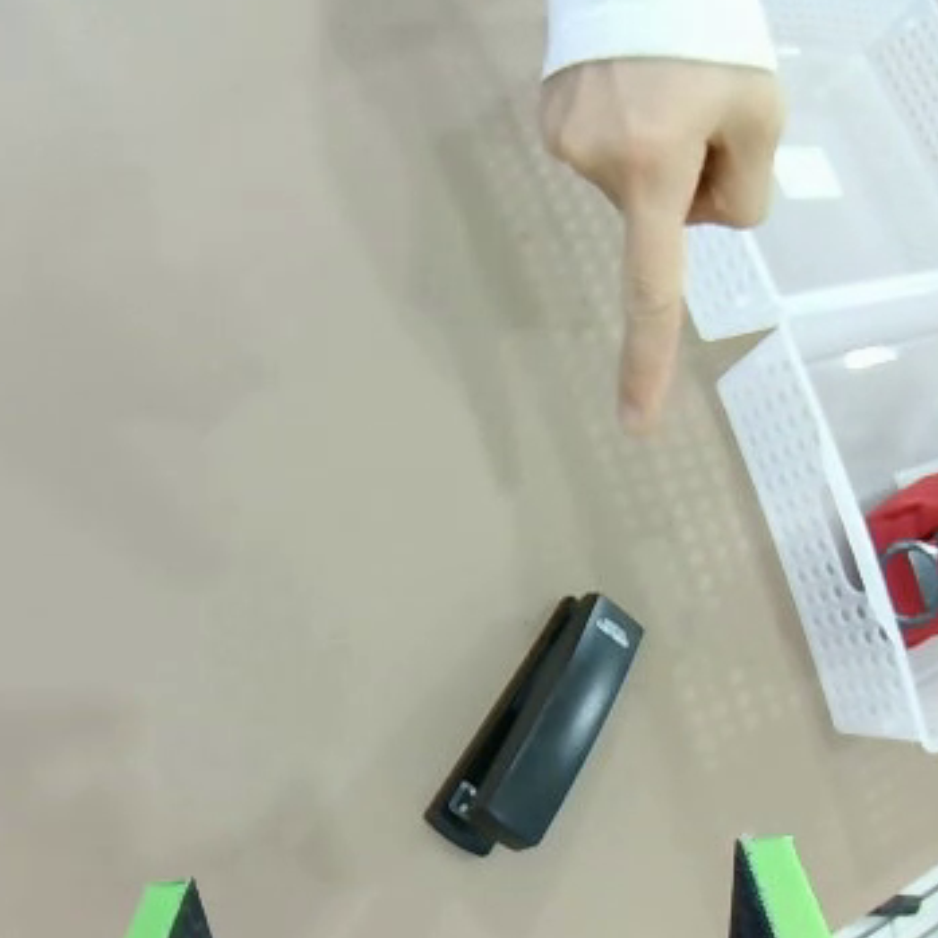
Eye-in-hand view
Which way does the red pouch need to move, left or right, to be horizontally centred in the photo?
left
The red pouch is the destination. Which way should the black stapler be pushed: left or right?
right
Regarding the picture, is the red pouch down or up from the black stapler?
up
